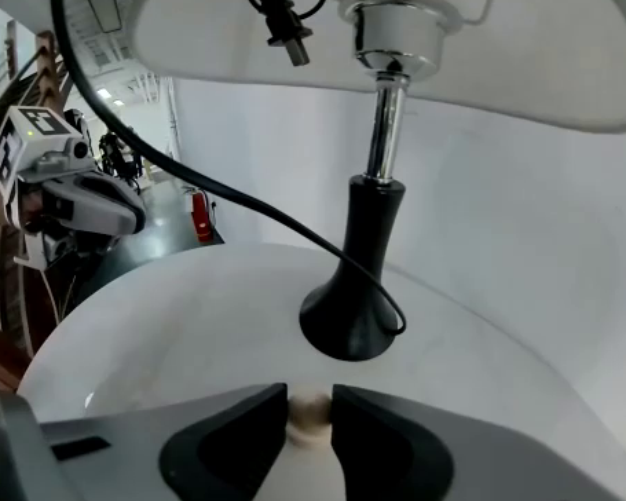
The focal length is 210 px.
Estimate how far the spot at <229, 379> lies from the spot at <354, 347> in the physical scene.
around 0.112 metres
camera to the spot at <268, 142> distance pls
around 0.517 metres
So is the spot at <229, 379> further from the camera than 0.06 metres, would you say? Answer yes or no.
yes
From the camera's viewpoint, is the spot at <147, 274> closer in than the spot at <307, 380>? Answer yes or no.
no
